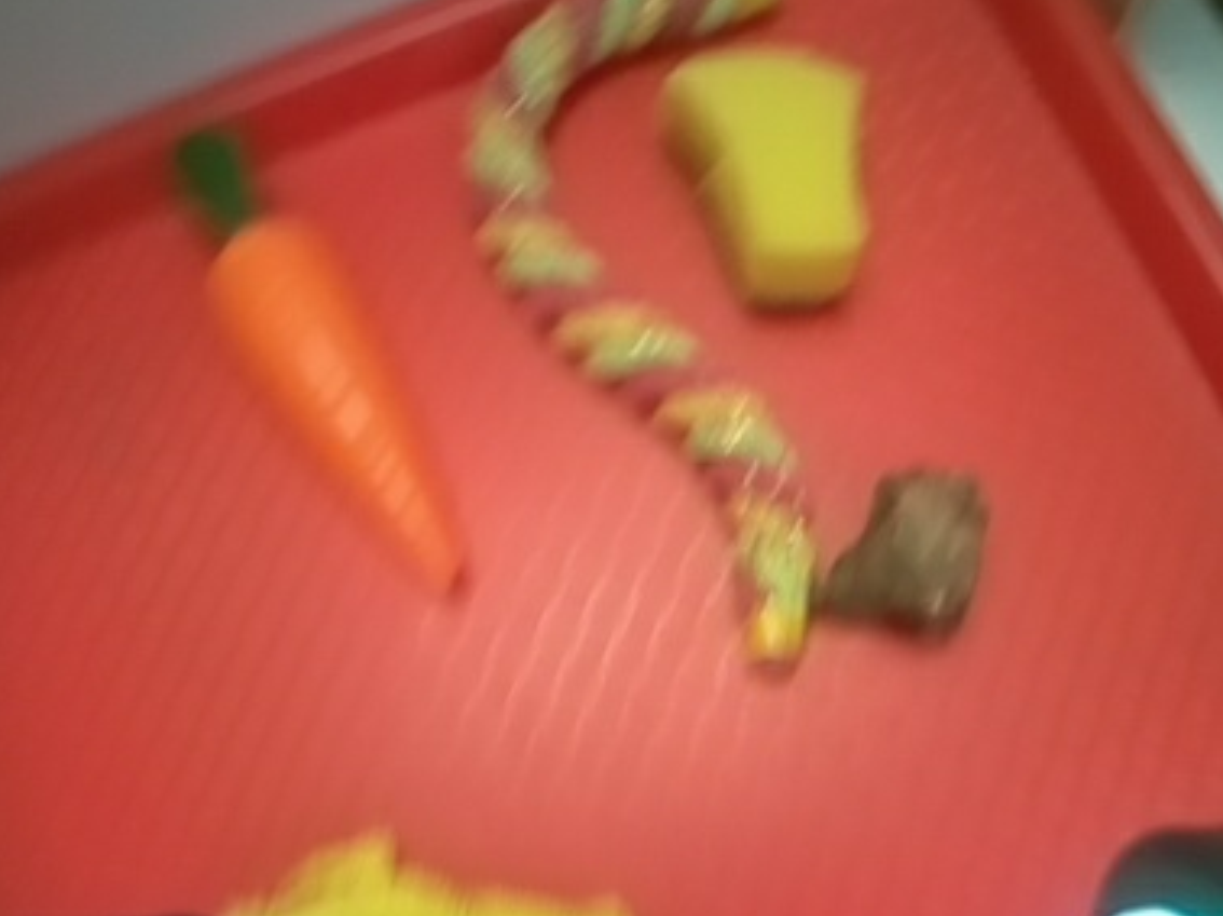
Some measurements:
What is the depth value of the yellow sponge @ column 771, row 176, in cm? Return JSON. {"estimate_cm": 23.5}
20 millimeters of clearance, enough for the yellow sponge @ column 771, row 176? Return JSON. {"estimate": false}
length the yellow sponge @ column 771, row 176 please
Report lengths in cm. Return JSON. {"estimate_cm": 6.1}
